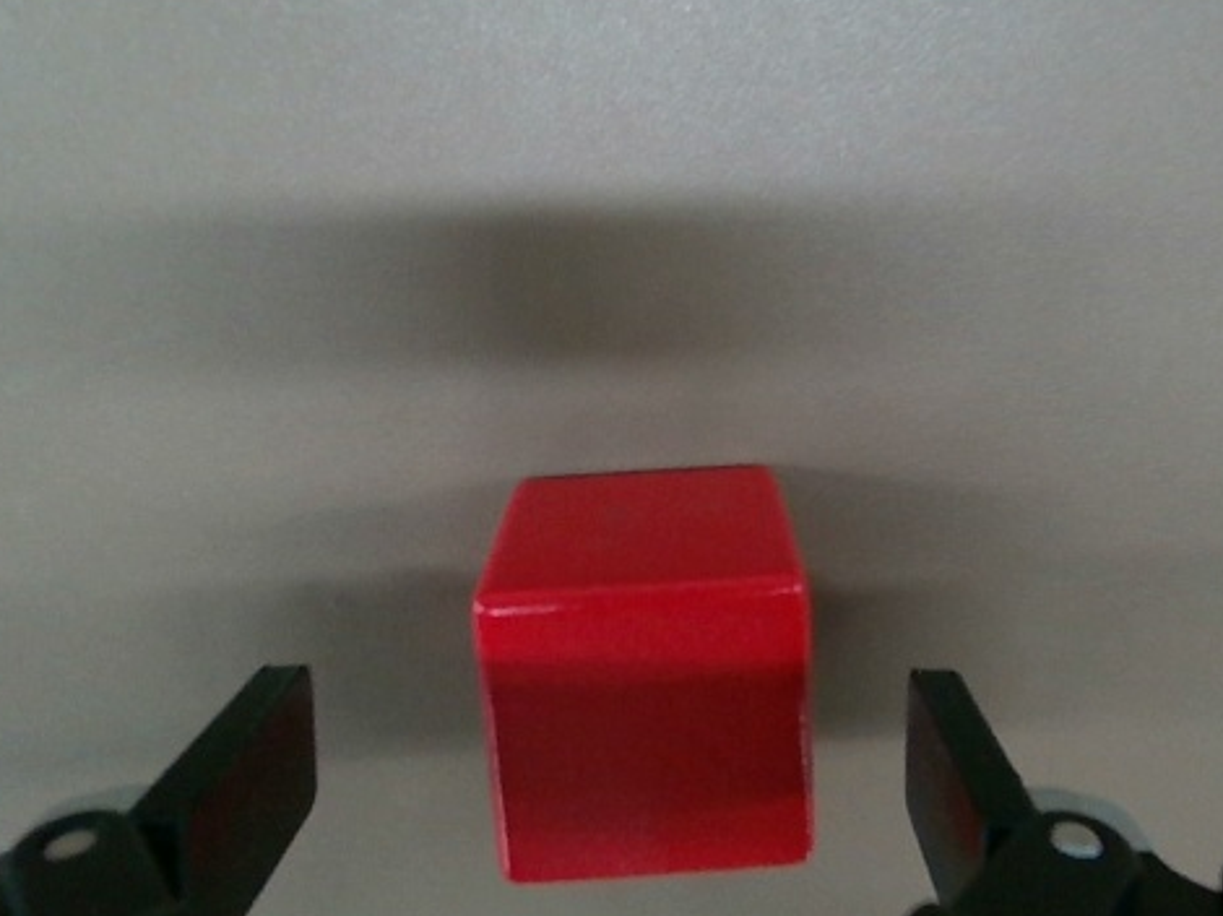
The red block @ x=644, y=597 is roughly 1.9 inches across.
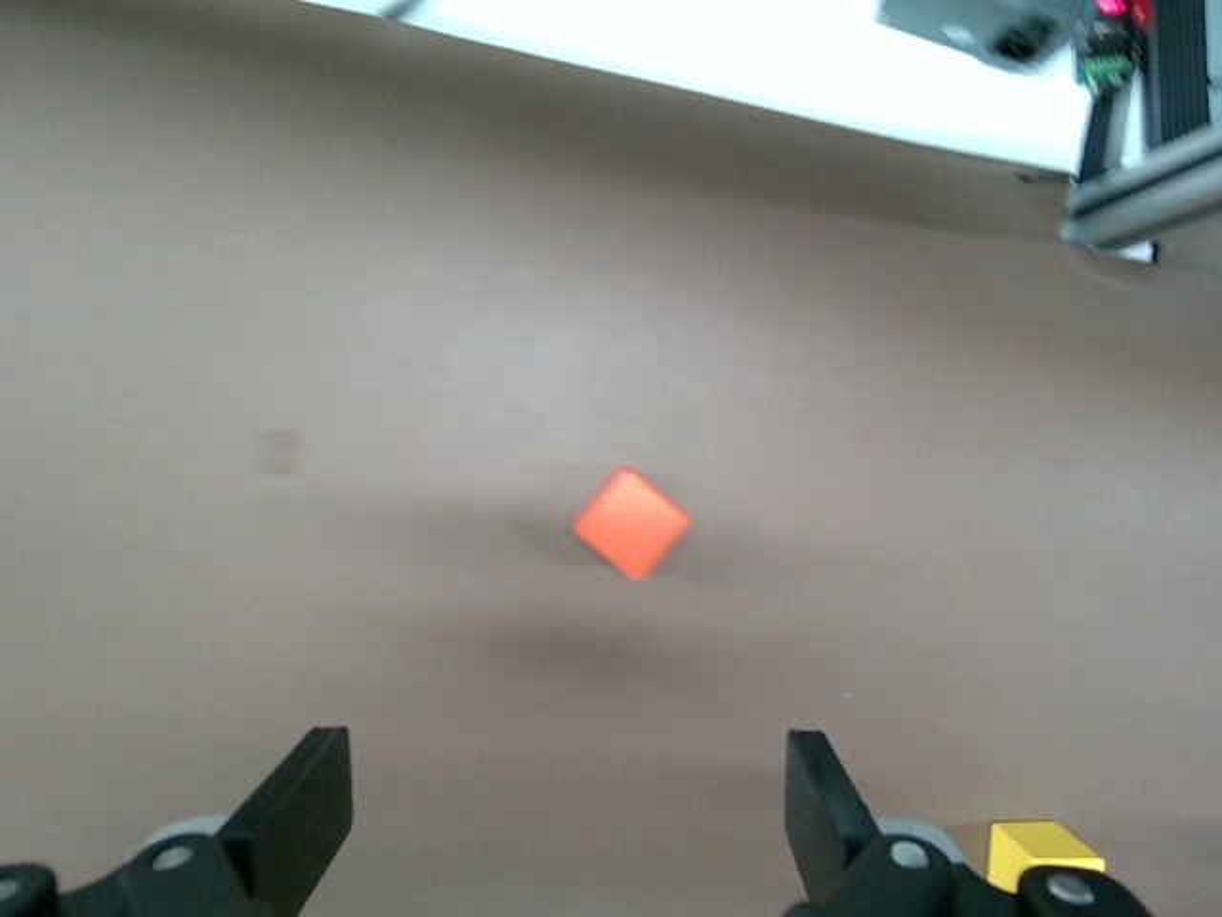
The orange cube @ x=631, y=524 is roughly 2.1 inches across.
